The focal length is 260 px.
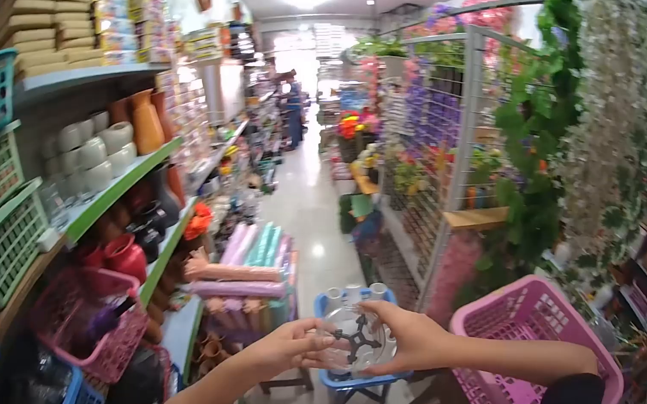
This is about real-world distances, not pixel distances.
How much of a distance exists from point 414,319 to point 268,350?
182 millimetres

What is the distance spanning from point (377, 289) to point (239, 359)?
2.416ft

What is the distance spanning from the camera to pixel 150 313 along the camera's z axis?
2.891 feet

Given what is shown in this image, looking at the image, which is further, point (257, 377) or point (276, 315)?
point (276, 315)

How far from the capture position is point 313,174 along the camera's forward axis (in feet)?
14.005

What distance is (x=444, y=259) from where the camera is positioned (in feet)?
2.942

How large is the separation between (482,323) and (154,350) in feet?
3.247

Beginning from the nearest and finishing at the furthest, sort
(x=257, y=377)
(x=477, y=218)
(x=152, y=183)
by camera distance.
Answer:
(x=257, y=377)
(x=477, y=218)
(x=152, y=183)

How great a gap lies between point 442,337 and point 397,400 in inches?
58.10

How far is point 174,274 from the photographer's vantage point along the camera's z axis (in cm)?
131.9

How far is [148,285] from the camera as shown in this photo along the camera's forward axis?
0.722 metres

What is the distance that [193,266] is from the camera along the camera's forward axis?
712 millimetres

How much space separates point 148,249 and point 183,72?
3.724ft

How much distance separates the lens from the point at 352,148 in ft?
7.522

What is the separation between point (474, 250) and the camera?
831 millimetres

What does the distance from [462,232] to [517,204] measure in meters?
0.252

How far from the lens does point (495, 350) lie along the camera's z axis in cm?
22.2

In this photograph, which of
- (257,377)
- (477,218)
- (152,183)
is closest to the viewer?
(257,377)

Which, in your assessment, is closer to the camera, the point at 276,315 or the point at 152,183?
the point at 276,315

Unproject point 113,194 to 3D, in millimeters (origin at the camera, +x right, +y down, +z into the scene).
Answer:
(-667, -28, 638)

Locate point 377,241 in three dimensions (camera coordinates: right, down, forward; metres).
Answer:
(0.396, 0.288, 1.885)

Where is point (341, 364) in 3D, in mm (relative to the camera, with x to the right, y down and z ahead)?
(23, 210, 291)
